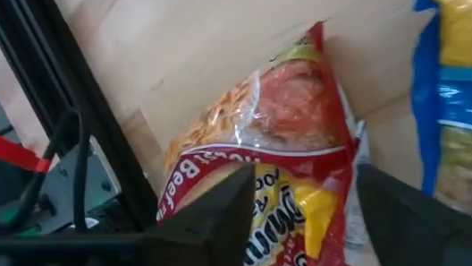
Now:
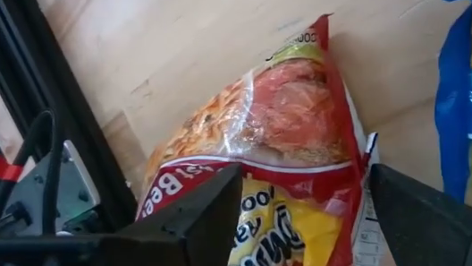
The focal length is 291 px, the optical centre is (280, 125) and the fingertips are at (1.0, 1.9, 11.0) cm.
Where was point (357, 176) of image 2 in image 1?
[349, 158]
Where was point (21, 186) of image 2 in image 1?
[48, 180]
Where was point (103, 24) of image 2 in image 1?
[121, 30]
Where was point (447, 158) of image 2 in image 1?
[423, 141]
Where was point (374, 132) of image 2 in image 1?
[363, 120]
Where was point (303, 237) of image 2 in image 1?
[304, 212]
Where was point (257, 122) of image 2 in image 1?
[263, 114]
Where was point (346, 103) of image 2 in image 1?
[338, 96]
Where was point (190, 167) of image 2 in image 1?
[207, 154]
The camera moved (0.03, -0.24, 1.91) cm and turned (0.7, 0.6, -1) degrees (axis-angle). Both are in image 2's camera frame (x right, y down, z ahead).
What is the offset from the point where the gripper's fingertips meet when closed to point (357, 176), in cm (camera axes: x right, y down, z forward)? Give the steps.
Match in image 1: (349, 158)
Lens distortion: small, but there's too little parallax to triangulate reliably
Depth ~ 9.8 cm
Right of the camera = (x - centre x) * depth / focal length = (357 - 280) * 9.8 / 291 = 2.6 cm
Down from the camera = (y - centre y) * depth / focal length = (176 - 125) * 9.8 / 291 = 1.7 cm
Offset = (right, down, depth) - fingertips = (2.6, 1.7, 9.8) - (1.0, 1.9, 11.0) = (1.6, -0.2, -1.2) cm
Between the fingers? yes
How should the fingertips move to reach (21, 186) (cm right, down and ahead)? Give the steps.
Match in image 1: (48, 180)
Lens distortion: small
Without the rotation = (48, 180) rotated by (-0.7, -0.6, 1) degrees = (41, 180)
Disparity in x = 41 - 21 = 20 px
Pixels from centre = 41 - 280 = -239 px
Depth = (focal length * move right - pixels from centre * move ahead) / disparity = (291 * 0.03 - (-239) * 1.91) / 20 = (8.73 - (-456.49)) / 20 = 465.22 / 20 = 23.3 cm
Right of the camera ~ -21.0 cm
Down from the camera ~ 5.0 cm
Offset = (right, down, depth) - fingertips = (-21.0, 5.0, 23.3) - (1.0, 1.9, 11.0) = (-22.0, 3.1, 12.3) cm
Between the fingers? no
